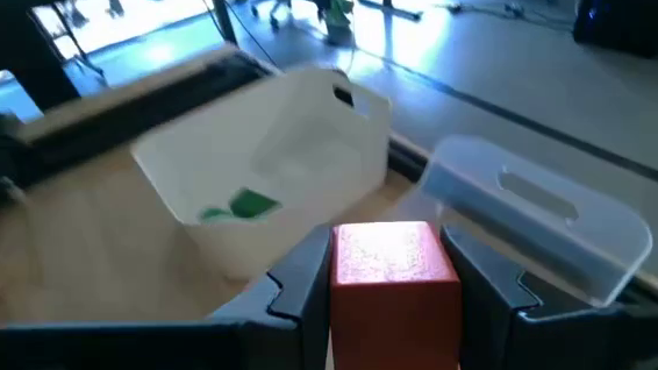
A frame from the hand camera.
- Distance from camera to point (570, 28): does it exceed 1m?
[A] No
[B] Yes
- B
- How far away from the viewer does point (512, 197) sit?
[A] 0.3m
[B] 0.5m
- A
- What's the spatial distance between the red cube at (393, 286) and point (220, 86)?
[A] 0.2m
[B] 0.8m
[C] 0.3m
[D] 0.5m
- D
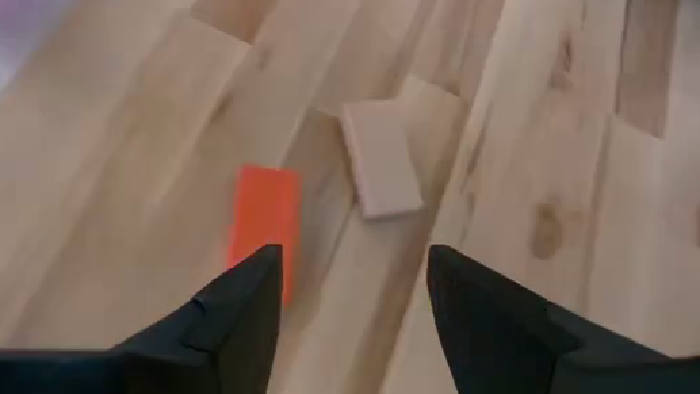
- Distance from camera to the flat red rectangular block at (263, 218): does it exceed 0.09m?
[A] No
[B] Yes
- B
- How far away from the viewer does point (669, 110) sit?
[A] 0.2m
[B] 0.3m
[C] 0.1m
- B
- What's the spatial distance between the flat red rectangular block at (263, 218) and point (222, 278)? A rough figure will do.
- 0.1m
